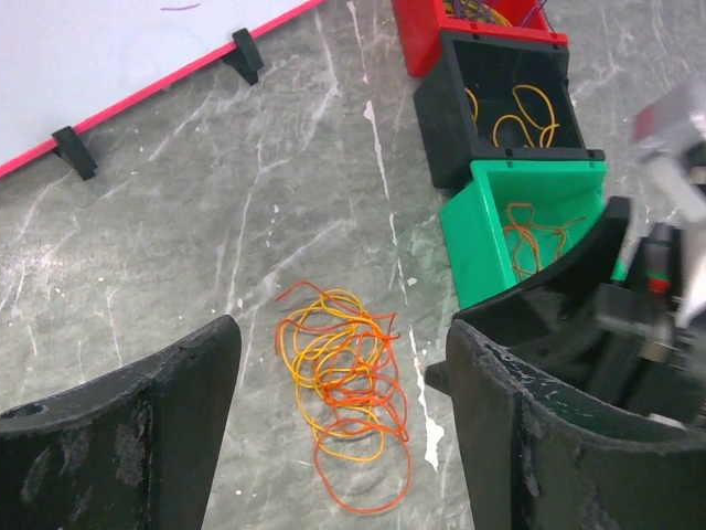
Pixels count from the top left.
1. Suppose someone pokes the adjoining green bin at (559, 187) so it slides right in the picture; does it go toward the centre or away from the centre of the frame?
Away from the centre
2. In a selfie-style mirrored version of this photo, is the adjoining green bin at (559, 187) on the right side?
No
